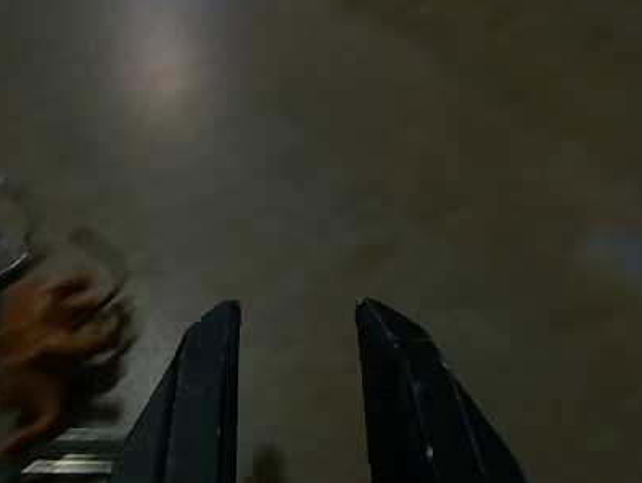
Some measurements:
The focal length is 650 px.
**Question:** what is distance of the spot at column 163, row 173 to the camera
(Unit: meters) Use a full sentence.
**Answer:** The spot at column 163, row 173 is at a depth of 0.192 meters.

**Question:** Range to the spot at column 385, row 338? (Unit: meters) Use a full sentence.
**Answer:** The z-distance from the camera to the spot at column 385, row 338 is 0.095 meters.

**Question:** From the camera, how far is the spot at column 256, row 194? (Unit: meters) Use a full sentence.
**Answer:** Relative to the camera, the spot at column 256, row 194 sits at a depth of 0.188 meters.

